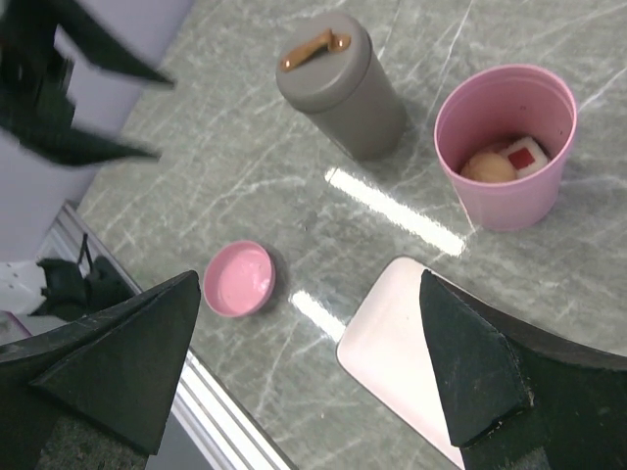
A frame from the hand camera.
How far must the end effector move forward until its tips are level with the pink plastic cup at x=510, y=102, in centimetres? 24.7 cm
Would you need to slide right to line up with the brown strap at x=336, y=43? Yes
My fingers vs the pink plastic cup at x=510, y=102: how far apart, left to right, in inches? 7.2 in to the right
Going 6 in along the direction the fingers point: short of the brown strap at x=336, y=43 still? Yes
